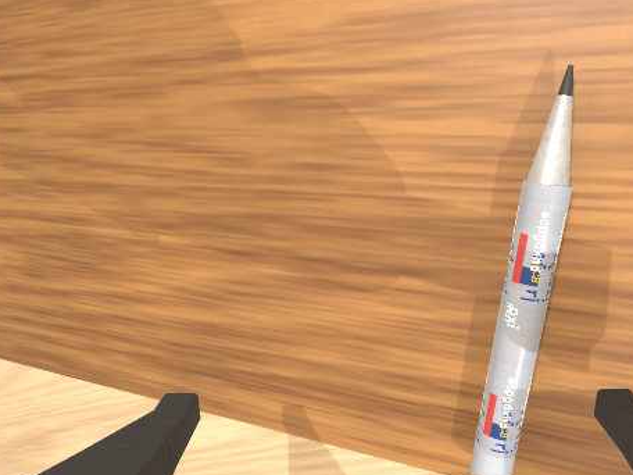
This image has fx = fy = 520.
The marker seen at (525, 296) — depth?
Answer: 14.2 cm.
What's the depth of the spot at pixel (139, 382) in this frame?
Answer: 24.6 cm.
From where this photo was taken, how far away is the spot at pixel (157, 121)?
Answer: 21.1 cm.
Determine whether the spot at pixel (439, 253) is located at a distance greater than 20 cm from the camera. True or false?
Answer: False.
